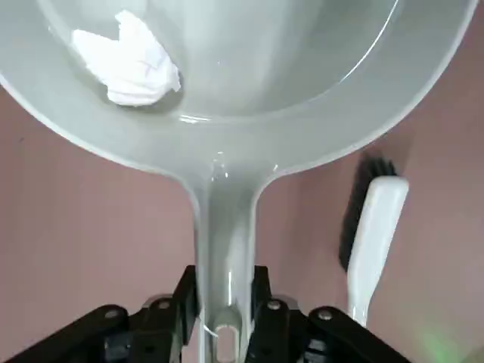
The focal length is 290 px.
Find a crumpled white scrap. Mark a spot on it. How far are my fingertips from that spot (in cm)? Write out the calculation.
Where the fingertips would meet: at (227, 280), depth ≈ 15.6 cm
Crumpled white scrap: at (130, 61), depth ≈ 16.4 cm
Ahead = object depth - fingertip depth = 16.4 - 15.6 = 0.8 cm
Right of the fingertips ≈ -5.5 cm
Down from the fingertips ≈ -12.1 cm
Total distance = √(ahead² + right² + down²) = √(0.8² + (-5.5)² + (-12.1)²) = 13.3 cm
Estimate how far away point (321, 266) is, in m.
0.394
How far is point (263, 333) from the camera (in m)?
0.088
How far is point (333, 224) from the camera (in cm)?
36.8
